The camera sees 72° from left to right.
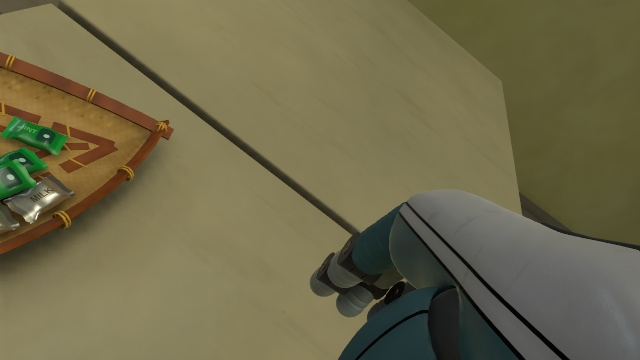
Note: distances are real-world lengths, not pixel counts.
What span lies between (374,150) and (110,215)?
428 mm

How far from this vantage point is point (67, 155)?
1.224 ft

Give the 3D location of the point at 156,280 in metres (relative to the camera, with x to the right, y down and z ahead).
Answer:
(-0.131, 0.080, 0.351)

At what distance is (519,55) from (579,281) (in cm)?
287.9

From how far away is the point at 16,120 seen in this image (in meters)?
0.361

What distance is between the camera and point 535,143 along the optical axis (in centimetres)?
290.1

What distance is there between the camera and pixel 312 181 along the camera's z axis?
551 mm

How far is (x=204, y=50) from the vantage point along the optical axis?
59.9 cm

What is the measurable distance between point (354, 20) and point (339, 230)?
68.7 centimetres

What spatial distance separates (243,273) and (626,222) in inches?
139.02

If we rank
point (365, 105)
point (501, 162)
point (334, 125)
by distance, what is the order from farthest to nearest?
point (501, 162) > point (365, 105) > point (334, 125)

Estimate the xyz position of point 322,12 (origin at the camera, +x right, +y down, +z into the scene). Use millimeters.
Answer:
(5, -364, 956)

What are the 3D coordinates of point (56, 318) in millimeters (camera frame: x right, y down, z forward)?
(-176, 93, 294)

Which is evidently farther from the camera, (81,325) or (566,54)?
(566,54)

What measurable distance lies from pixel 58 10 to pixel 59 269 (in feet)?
1.047

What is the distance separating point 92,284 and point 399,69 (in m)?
0.838

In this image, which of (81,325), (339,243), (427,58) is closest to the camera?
(81,325)

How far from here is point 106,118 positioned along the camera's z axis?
0.406 m

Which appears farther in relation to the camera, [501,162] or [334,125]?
[501,162]

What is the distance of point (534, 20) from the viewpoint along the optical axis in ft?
8.116

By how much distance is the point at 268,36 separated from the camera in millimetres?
735

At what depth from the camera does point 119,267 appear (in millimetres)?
341
